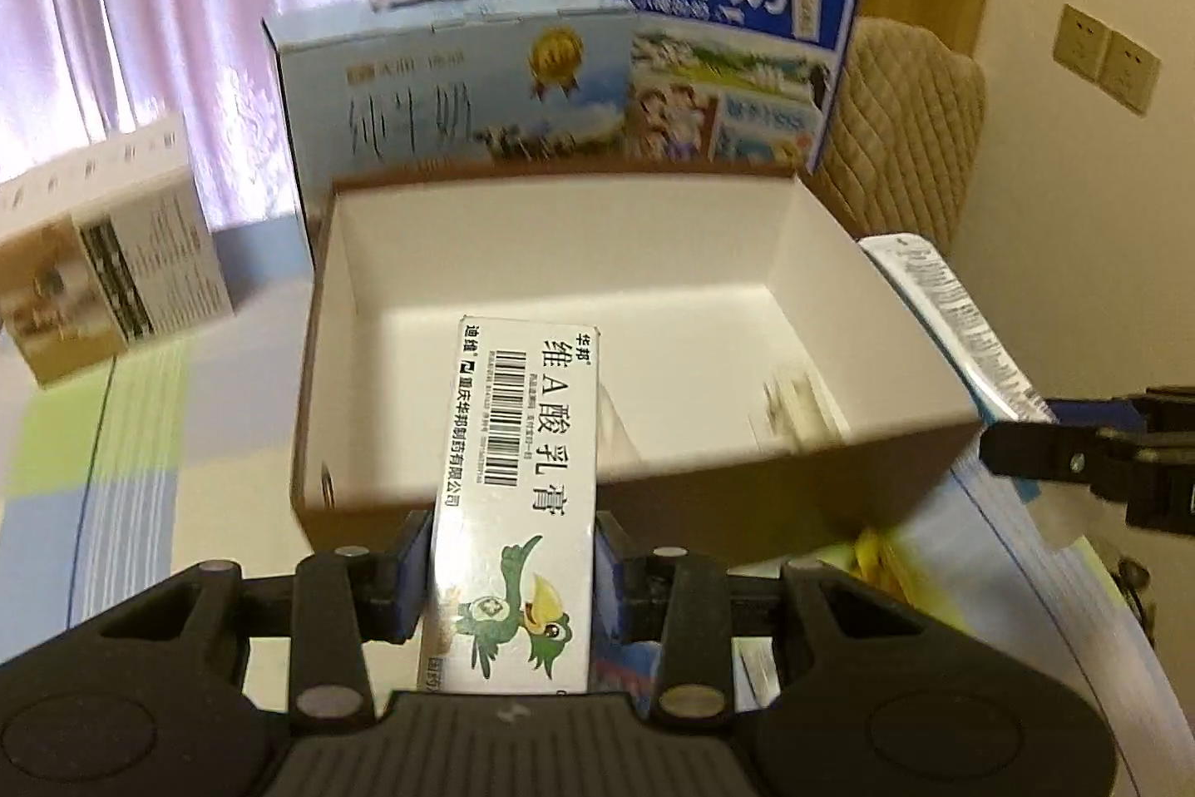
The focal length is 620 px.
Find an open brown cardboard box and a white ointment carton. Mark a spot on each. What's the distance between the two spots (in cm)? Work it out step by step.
Open brown cardboard box: pixel (639, 477), depth ≈ 22.3 cm
White ointment carton: pixel (522, 502), depth ≈ 13.7 cm
Difference across the image ≈ 4.5 cm
Depth difference = 22.3 - 13.7 = 8.6 cm
Distance = √(difference across the image² + depth difference²) = √(4.5² + 8.6²) = 9.7 cm
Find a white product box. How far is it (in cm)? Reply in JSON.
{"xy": [106, 261], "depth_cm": 36.3}
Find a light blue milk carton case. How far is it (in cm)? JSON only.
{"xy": [456, 86], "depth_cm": 40.4}
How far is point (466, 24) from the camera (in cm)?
37.3
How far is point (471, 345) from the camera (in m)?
0.16
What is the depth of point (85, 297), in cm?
37.0
